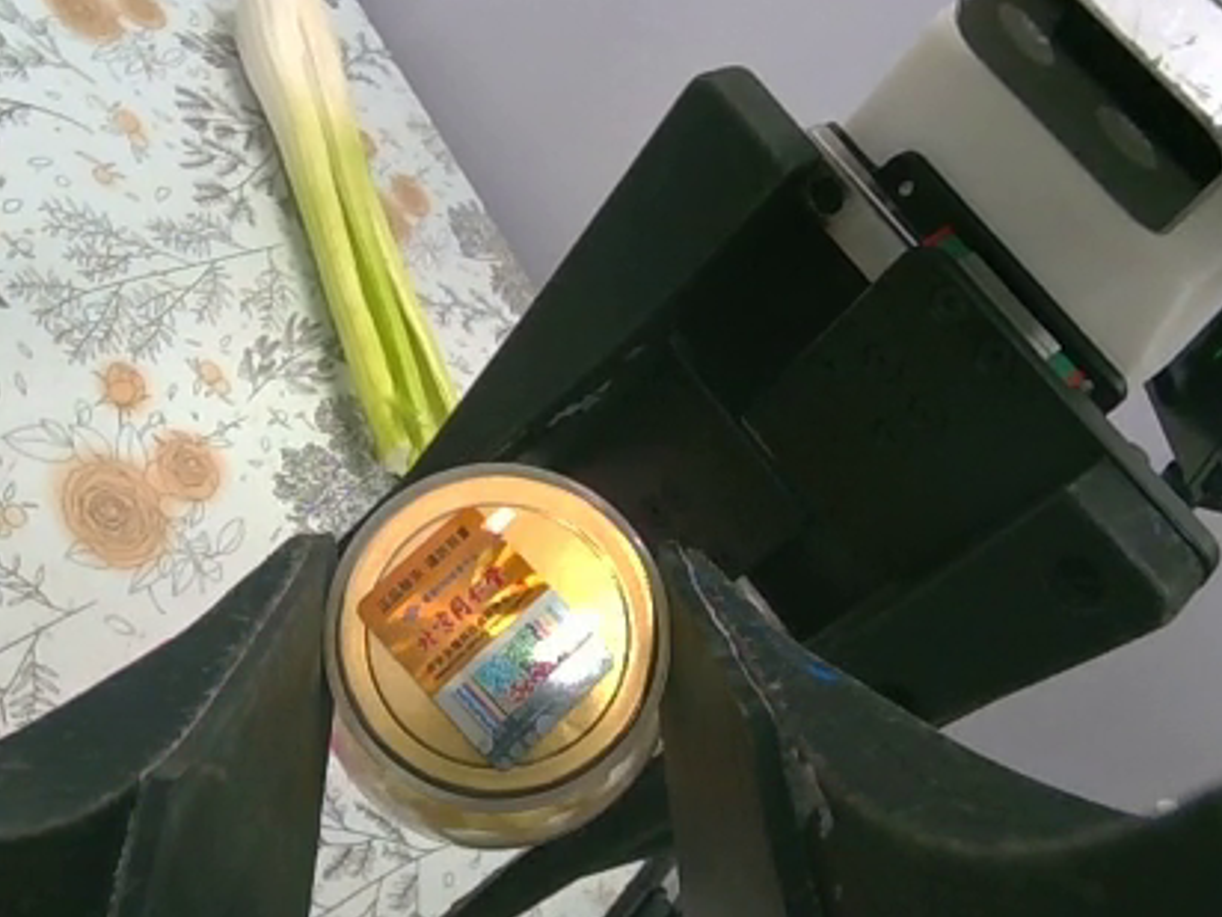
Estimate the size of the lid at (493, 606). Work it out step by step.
Real size ≈ 3.7 cm
Edges: (493, 467), (493, 796)
Size in the image = 796 - 467 = 329 px
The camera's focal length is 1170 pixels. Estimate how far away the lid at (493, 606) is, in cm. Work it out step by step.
Depth = focal length * real size / size in the image = 1170 * 3.7 / 329 = 13.2 cm
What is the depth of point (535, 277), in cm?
76.4
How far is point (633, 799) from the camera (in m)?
0.174
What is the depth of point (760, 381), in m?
0.198
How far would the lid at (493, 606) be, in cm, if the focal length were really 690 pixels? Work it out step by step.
Depth = focal length * real size / size in the image = 690 * 3.7 / 329 = 7.8 cm
